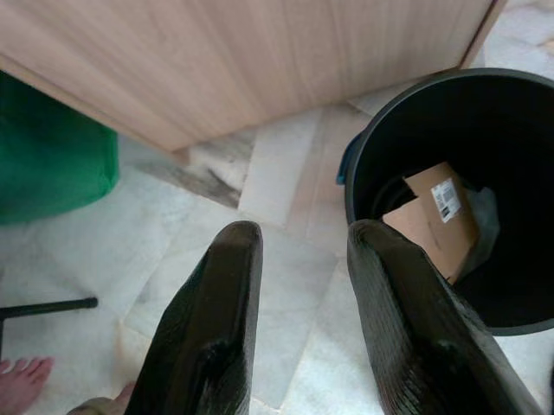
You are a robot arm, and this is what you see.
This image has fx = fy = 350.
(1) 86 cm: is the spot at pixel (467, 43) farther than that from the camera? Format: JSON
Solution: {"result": false}
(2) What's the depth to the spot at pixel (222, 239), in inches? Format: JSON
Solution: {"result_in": 3.2}
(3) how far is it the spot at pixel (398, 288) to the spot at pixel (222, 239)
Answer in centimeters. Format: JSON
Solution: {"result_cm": 3.9}
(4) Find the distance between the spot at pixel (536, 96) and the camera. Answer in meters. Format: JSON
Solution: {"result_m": 0.400}
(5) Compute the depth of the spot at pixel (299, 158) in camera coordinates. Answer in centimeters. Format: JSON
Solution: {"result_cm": 72.2}
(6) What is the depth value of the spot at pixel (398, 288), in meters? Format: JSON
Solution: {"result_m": 0.064}
